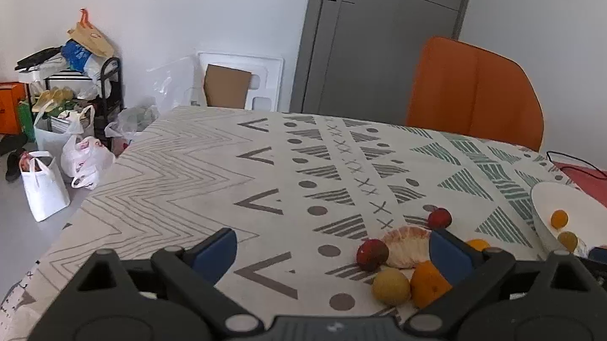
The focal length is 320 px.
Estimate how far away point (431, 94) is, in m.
0.70
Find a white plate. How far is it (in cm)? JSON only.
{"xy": [592, 222], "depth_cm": 32.9}
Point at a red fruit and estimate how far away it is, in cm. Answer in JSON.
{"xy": [374, 253], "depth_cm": 22.6}
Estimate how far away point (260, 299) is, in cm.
18.9
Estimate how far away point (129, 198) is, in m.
0.24
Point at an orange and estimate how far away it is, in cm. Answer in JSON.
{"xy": [428, 283], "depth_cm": 19.8}
